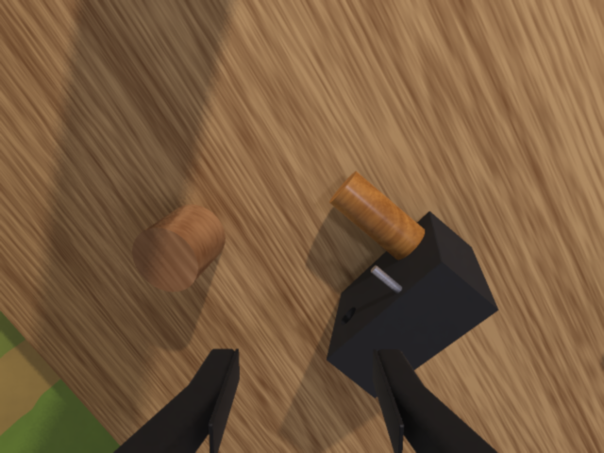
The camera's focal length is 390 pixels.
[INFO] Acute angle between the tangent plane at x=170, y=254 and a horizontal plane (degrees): 0
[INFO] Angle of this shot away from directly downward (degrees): 26
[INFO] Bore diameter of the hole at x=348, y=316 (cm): 1.4
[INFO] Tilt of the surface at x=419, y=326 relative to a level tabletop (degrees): 0
